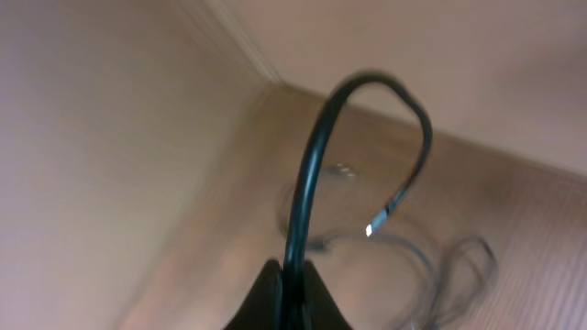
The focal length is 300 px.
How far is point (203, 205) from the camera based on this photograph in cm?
63.0

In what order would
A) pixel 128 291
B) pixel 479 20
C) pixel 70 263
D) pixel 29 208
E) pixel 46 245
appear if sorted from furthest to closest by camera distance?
1. pixel 128 291
2. pixel 70 263
3. pixel 46 245
4. pixel 29 208
5. pixel 479 20

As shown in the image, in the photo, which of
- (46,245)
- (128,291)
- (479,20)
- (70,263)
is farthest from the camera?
(128,291)

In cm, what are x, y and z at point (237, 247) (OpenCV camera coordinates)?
(-10.0, 15.7, 55.8)

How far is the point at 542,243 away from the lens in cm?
37.2

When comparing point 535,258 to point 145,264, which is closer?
point 535,258

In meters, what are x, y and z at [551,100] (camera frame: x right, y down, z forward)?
(0.255, -0.062, 0.288)

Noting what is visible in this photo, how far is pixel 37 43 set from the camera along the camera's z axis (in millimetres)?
344

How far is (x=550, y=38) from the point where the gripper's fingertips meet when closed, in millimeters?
282

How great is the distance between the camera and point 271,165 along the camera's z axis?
59.3 cm

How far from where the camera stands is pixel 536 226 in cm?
38.2

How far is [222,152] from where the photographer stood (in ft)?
2.092

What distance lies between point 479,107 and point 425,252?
20.9cm

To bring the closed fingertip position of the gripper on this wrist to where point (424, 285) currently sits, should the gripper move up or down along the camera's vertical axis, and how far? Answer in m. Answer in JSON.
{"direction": "down", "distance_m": 0.133}

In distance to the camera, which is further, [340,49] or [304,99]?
[304,99]

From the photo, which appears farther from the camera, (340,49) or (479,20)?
(340,49)

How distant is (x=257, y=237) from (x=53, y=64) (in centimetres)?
39.3

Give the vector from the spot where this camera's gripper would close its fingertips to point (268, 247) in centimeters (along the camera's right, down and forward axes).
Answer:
(-3.9, 11.3, 43.6)

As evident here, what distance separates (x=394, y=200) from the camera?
0.466m

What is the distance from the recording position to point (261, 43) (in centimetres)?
51.8

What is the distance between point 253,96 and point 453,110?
1.283 feet

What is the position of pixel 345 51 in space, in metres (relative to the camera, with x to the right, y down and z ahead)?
(0.074, -0.152, 0.403)

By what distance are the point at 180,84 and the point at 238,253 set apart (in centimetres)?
31.7

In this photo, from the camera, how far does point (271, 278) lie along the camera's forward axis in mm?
77

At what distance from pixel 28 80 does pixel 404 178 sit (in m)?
0.524

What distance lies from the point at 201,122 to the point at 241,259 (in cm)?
26.8

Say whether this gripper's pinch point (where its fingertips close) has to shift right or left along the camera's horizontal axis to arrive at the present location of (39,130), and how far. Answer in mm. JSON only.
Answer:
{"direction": "left", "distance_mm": 323}
